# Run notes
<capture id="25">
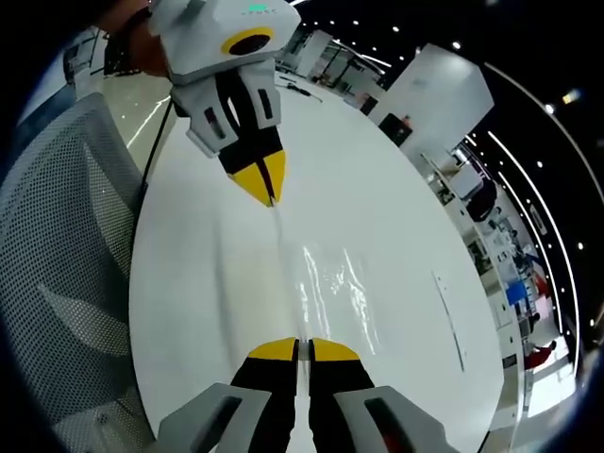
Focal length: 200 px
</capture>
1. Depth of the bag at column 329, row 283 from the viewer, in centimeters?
Around 26.4cm.
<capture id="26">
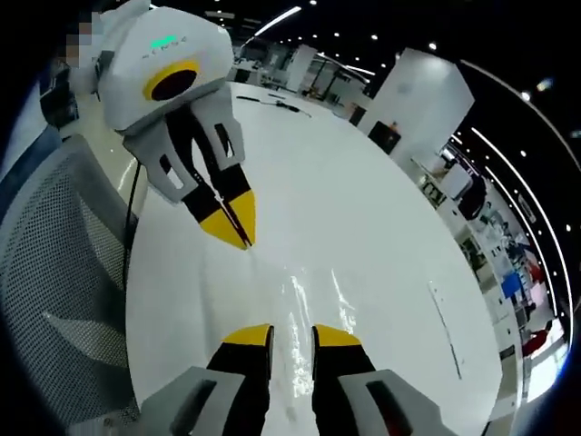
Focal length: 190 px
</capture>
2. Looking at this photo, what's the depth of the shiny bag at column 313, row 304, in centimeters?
I'd estimate 24.0cm.
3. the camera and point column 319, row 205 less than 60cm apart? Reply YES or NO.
YES
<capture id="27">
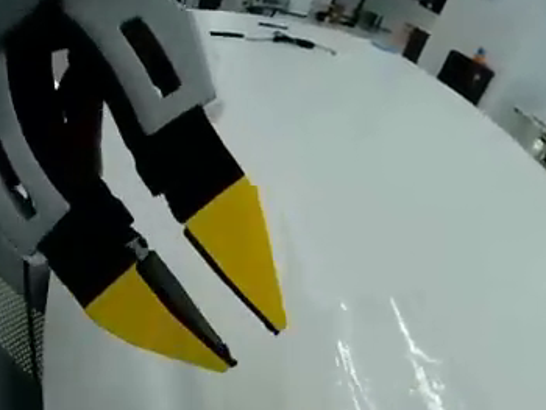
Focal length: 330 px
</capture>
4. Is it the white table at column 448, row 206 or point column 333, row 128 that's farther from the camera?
Point column 333, row 128 sits farther back.
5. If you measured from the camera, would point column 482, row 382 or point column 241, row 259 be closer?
Point column 241, row 259, I think.
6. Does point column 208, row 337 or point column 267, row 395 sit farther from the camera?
I think point column 267, row 395.
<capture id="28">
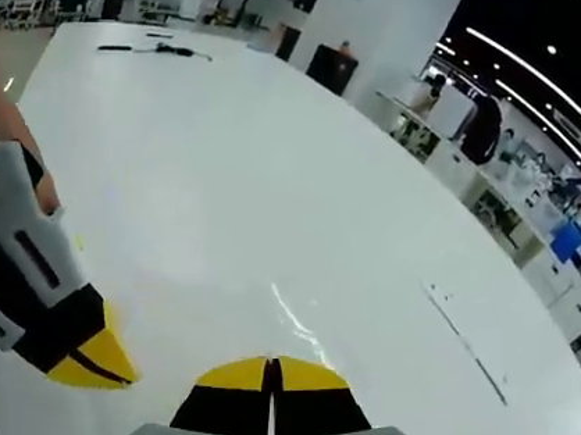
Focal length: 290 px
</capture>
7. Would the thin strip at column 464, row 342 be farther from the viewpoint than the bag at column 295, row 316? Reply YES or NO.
YES
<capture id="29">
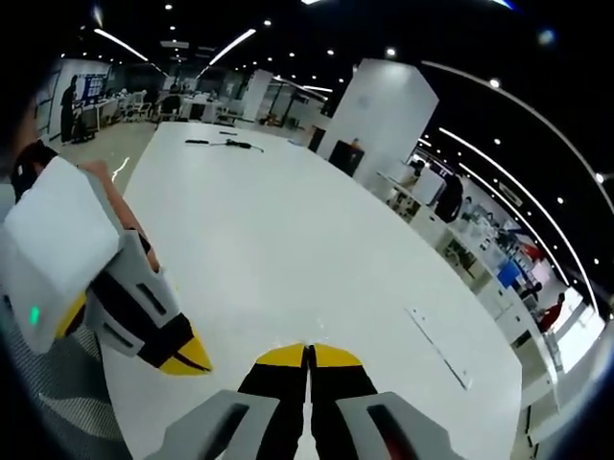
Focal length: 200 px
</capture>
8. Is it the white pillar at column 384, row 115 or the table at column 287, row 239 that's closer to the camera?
The table is nearer the lens.
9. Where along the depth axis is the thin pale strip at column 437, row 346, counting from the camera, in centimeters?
36.6cm from the camera.
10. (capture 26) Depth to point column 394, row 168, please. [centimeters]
Close to 95.0cm.
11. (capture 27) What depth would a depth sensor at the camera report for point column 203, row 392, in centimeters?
It's 18.0cm away.
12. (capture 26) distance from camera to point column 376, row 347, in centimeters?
Estimated at 22.7cm.
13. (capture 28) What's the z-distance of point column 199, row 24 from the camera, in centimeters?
That's 437.9cm.
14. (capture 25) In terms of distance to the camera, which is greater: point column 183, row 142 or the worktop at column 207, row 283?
Point column 183, row 142 is more distant.
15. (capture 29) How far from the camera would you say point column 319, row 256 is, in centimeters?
That's 45.8cm.
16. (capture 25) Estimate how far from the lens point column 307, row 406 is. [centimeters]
It's roughly 15.8cm from the lens.
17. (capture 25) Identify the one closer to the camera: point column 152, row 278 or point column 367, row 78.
Going with point column 152, row 278.
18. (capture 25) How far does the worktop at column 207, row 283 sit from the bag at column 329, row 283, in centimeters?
Approximately 15.7cm.
